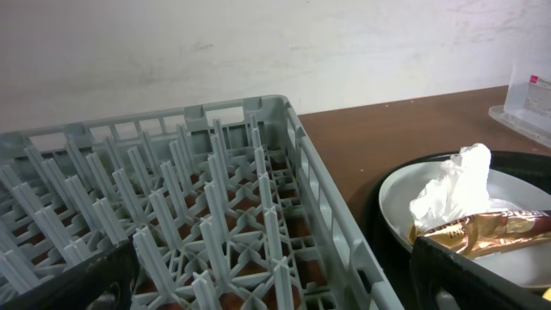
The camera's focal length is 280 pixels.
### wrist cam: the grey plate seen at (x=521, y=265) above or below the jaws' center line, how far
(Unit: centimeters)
down 13.6 centimeters

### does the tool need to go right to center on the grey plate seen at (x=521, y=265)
yes

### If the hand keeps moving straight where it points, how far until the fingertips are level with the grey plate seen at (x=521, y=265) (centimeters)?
approx. 11.8 centimeters

